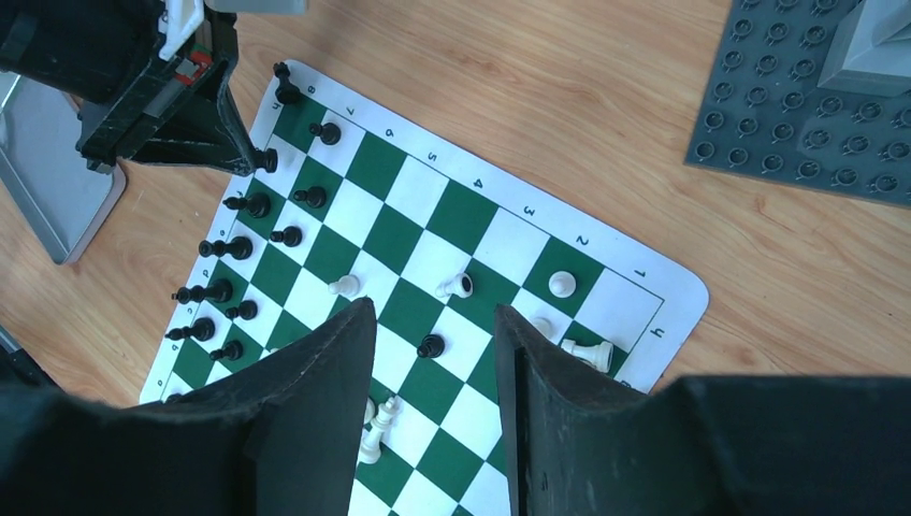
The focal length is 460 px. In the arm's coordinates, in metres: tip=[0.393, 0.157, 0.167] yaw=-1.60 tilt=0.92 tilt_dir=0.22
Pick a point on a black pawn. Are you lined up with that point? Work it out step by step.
Black pawn: pixel (289, 237)
Spot straight below the gripper: (517, 285)
Offset right in the image ≈ -0.169 m
Offset up in the image ≈ 0.034 m
Image right, in the arm's axes = (cos(yaw), sin(yaw)) = (cos(-1.60), sin(-1.60)) = (-0.029, -1.000)
Image up, in the arm's axes = (-sin(yaw), cos(yaw)) = (1.000, -0.029)
Move = offset right × image right + offset up × image up = -0.169 × (-0.029, -1.000) + 0.034 × (1.000, -0.029) = (0.039, 0.168) m
New position = tip + move = (0.393, 0.157) + (0.039, 0.168) = (0.432, 0.325) m
Distance to move = √(0.039² + 0.168²) = 0.172 m
Lined up (within 0.02 m)? 0.172 ≥ 0.02, so no
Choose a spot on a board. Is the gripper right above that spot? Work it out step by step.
Board: pixel (428, 215)
Spot straight below the gripper: (517, 285)
Offset right in the image ≈ -0.059 m
Offset up in the image ≈ 0.046 m
Image right, in the arm's axes = (cos(yaw), sin(yaw)) = (cos(-1.60), sin(-1.60)) = (-0.029, -1.000)
Image up, in the arm's axes = (-sin(yaw), cos(yaw)) = (1.000, -0.029)
Move = offset right × image right + offset up × image up = -0.059 × (-0.029, -1.000) + 0.046 × (1.000, -0.029) = (0.048, 0.058) m
New position = tip + move = (0.393, 0.157) + (0.048, 0.058) = (0.441, 0.215) m
Distance to move = √(0.048² + 0.058²) = 0.075 m
Lined up (within 0.02 m)? 0.075 ≥ 0.02, so no
